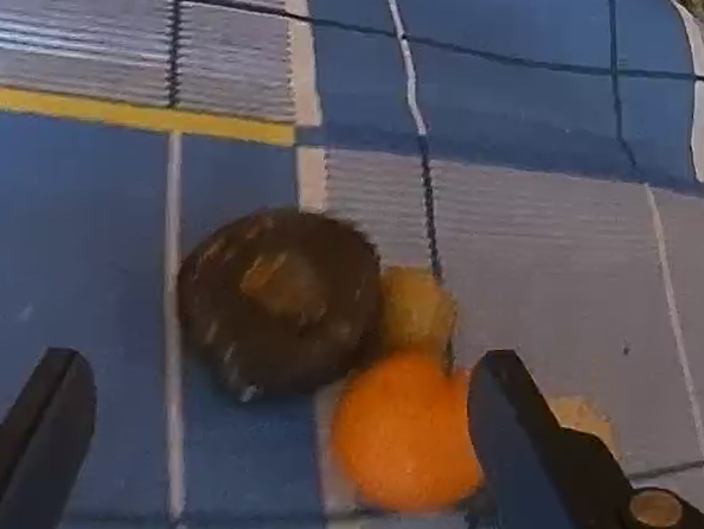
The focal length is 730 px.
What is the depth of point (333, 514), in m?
0.16
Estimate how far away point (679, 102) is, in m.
0.26
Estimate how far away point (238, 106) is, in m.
0.21
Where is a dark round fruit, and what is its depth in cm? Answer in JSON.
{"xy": [276, 301], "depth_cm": 16.3}
